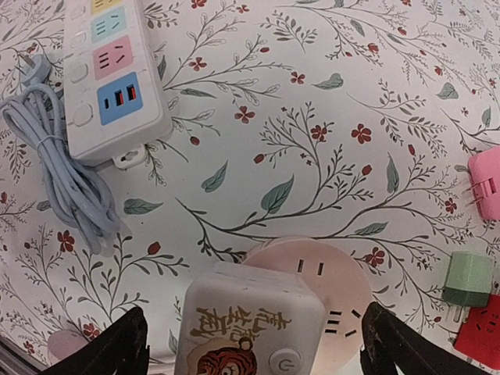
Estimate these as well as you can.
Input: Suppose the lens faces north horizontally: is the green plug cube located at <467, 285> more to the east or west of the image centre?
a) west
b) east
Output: b)
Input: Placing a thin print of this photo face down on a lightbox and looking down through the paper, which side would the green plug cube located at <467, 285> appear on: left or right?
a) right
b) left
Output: b)
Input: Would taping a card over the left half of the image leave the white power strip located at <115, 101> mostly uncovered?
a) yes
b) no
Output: b)
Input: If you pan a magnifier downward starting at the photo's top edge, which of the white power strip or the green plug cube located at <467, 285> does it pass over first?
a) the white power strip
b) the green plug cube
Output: a)
